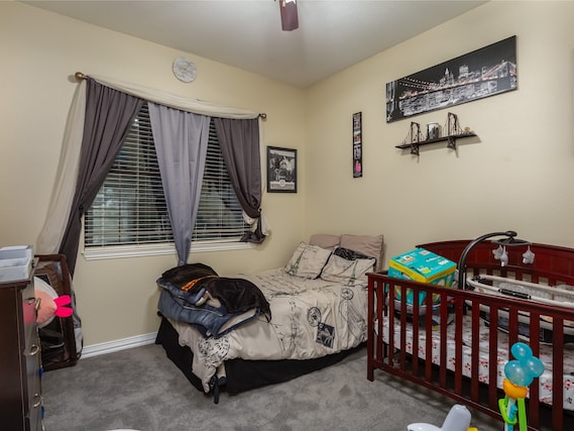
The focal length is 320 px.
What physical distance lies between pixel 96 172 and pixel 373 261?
2.48 metres

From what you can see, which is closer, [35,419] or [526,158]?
[35,419]

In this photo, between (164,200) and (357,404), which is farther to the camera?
(164,200)

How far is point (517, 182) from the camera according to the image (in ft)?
7.34

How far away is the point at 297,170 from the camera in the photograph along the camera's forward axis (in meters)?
3.94

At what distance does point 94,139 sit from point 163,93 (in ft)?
2.43

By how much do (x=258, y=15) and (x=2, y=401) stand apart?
2668 millimetres

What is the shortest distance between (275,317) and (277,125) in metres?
2.35

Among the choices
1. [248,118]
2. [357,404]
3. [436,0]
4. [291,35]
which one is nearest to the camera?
[357,404]

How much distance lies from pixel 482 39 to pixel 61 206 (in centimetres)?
340

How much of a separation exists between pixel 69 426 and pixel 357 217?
2.75m

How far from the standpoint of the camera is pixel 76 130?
2.53m

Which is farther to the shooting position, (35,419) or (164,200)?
(164,200)

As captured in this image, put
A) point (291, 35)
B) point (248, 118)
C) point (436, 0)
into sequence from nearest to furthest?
point (436, 0) < point (291, 35) < point (248, 118)

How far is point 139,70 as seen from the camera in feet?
9.43

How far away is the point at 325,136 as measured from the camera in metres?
3.74

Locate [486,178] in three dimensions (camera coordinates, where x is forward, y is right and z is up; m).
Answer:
(2.39, 1.47, 0.28)

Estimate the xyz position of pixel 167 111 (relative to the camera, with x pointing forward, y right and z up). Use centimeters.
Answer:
(296, -110, 96)

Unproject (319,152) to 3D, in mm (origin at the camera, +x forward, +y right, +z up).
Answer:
(3814, 380, 739)

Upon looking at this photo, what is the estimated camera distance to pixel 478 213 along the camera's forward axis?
2.44 m

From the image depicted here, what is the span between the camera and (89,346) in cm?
264

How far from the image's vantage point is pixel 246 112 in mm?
3418

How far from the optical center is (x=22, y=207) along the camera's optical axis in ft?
7.85
